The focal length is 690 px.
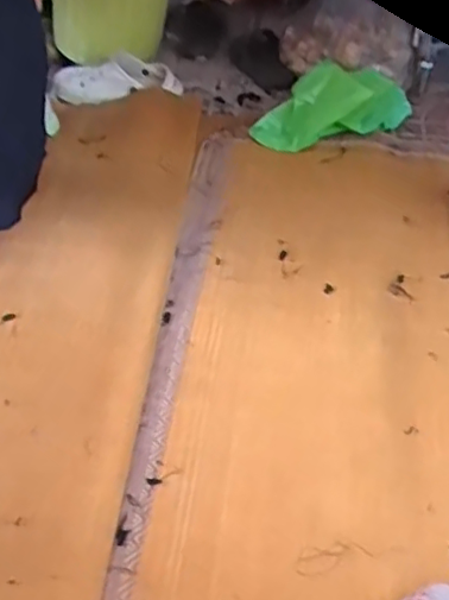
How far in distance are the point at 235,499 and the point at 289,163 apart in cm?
70.6

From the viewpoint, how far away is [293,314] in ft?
3.241

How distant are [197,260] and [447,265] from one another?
0.388 m

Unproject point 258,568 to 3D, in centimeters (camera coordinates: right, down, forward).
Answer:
(3.6, 28.8, 70.9)

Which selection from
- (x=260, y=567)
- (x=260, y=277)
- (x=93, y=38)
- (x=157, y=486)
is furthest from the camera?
(x=93, y=38)

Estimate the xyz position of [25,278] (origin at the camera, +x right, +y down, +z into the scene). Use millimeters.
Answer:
(-290, -29, 1019)

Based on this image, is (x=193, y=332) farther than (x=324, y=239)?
No

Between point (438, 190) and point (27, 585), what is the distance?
2.979ft

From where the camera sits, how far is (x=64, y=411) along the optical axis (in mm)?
865

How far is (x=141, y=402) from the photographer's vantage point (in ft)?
2.870

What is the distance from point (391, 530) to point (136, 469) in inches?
11.96

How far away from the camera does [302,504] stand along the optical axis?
760 mm

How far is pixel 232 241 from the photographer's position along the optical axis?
111.7 cm

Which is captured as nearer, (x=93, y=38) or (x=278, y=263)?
(x=278, y=263)

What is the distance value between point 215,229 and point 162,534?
545mm

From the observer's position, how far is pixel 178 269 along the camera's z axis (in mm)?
1064

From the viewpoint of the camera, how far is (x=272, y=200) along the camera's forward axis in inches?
47.31

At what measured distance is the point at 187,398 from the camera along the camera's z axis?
0.878 metres

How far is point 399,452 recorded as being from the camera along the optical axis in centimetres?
81.5

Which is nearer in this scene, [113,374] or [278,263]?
[113,374]

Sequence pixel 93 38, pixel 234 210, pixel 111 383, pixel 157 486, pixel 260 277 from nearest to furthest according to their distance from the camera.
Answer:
1. pixel 157 486
2. pixel 111 383
3. pixel 260 277
4. pixel 234 210
5. pixel 93 38

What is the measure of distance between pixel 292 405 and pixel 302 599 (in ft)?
0.828

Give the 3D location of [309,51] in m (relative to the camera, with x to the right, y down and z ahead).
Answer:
(0.167, -0.480, 1.421)
